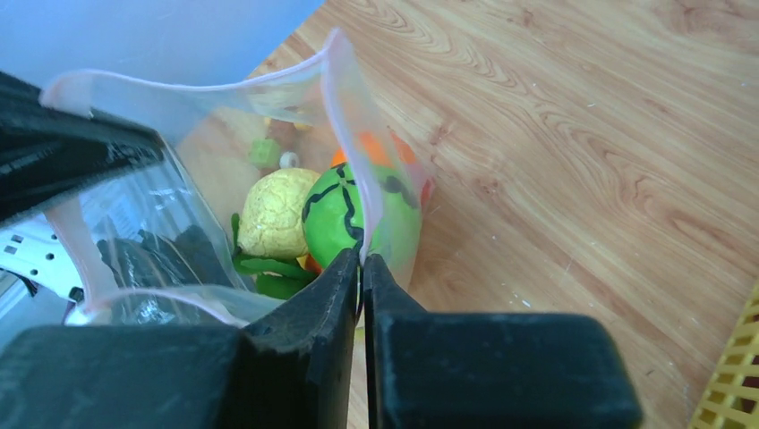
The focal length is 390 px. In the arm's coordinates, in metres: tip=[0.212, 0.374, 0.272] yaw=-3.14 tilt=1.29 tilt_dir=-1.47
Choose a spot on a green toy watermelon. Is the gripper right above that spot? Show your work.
Green toy watermelon: pixel (333, 212)
Where the gripper would land: (460, 325)
Offset right in the image ~ -0.040 m
Offset up in the image ~ 0.046 m
Image right, in the arm's axes = (cos(yaw), sin(yaw)) = (cos(-3.14), sin(-3.14)) = (-1.000, -0.002)
Image up, in the arm's axes = (-sin(yaw), cos(yaw)) = (0.002, -1.000)
Move = offset right * image right + offset up * image up = -0.040 * (-1.000, -0.002) + 0.046 * (0.002, -1.000) = (0.040, -0.046) m
Goal = tip + move = (0.212, 0.374) + (0.040, -0.046) = (0.252, 0.328) m
Length of the move = sqrt(0.040**2 + (-0.046)**2) = 0.061 m
Lined up (within 0.02 m)? 0.061 >= 0.02, so no
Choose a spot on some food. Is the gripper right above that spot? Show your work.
Food: pixel (269, 236)
Where the gripper would land: (460, 325)
Offset right in the image ~ -0.089 m
Offset up in the image ~ 0.039 m
Image right, in the arm's axes = (cos(yaw), sin(yaw)) = (cos(-3.14), sin(-3.14)) = (-1.000, -0.002)
Image up, in the arm's axes = (-sin(yaw), cos(yaw)) = (0.002, -1.000)
Move = offset right * image right + offset up * image up = -0.089 * (-1.000, -0.002) + 0.039 * (0.002, -1.000) = (0.089, -0.039) m
Goal = tip + move = (0.212, 0.374) + (0.089, -0.039) = (0.301, 0.335) m
Length of the move = sqrt(0.089**2 + (-0.039)**2) = 0.097 m
Lined up (within 0.02 m)? 0.097 >= 0.02, so no
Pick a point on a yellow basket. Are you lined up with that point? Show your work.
Yellow basket: pixel (729, 406)
Where the gripper would land: (460, 325)
Offset right in the image ~ 0.168 m
Offset up in the image ~ -0.061 m
Image right, in the arm's axes = (cos(yaw), sin(yaw)) = (cos(-3.14), sin(-3.14)) = (-1.000, -0.002)
Image up, in the arm's axes = (-sin(yaw), cos(yaw)) = (0.002, -1.000)
Move = offset right * image right + offset up * image up = 0.168 * (-1.000, -0.002) + (-0.061) * (0.002, -1.000) = (-0.168, 0.061) m
Goal = tip + move = (0.212, 0.374) + (-0.168, 0.061) = (0.044, 0.435) m
Length of the move = sqrt((-0.168)**2 + 0.061**2) = 0.179 m
Lined up (within 0.02 m)? 0.179 >= 0.02, so no
